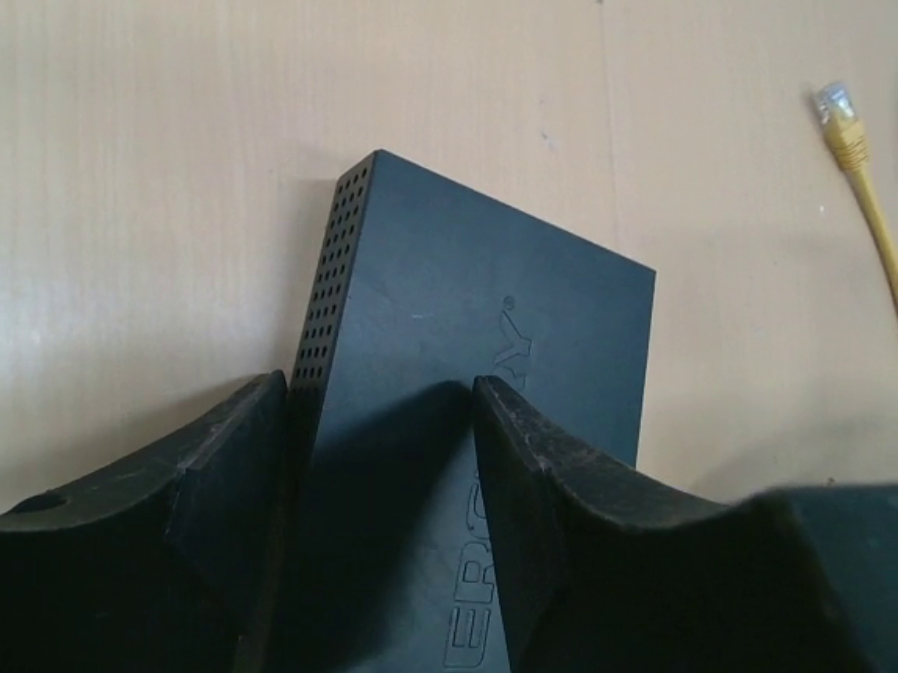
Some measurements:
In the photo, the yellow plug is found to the right of the gripper.
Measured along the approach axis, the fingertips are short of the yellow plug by 17 centimeters.
